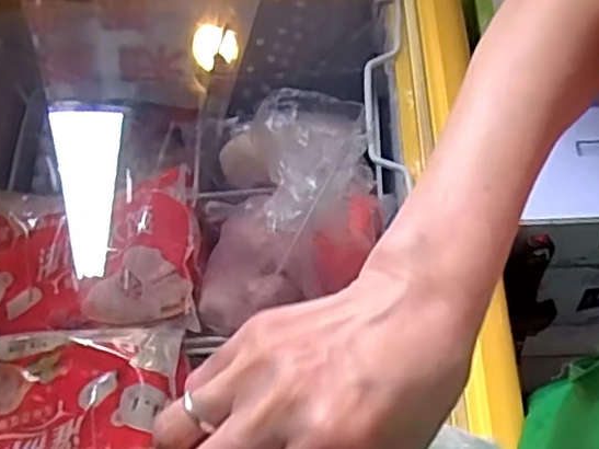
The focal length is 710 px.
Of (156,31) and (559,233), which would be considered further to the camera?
(156,31)

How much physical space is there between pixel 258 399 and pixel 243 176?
61.1cm

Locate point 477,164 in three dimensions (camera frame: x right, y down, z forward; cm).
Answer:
(7.7, -2.6, 30.1)

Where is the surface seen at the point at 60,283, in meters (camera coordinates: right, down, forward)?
(-0.234, 0.058, 0.707)

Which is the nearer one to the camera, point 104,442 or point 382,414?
point 382,414

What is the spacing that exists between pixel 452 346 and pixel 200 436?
0.10 m

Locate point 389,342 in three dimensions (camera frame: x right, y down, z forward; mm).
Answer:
(33, 43, 260)

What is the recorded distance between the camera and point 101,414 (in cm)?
63.4

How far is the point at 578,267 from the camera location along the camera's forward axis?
74.4 centimetres

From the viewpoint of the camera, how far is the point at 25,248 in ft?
2.43

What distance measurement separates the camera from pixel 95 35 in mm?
1235

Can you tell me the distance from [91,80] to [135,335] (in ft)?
2.73

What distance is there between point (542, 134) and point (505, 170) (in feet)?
0.09

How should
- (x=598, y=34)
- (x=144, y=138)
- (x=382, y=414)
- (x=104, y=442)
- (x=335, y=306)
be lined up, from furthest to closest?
1. (x=144, y=138)
2. (x=104, y=442)
3. (x=598, y=34)
4. (x=335, y=306)
5. (x=382, y=414)

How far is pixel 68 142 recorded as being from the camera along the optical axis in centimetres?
180.5

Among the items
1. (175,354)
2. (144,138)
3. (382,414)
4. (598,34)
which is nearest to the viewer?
(382,414)

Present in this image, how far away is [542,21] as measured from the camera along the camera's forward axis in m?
0.33

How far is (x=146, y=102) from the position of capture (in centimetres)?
145.6

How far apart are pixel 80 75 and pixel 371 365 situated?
1.25 metres

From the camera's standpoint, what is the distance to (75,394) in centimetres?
65.0

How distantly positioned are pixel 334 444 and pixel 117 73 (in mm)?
1236

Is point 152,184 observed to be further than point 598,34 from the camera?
Yes

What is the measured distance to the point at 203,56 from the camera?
1387mm
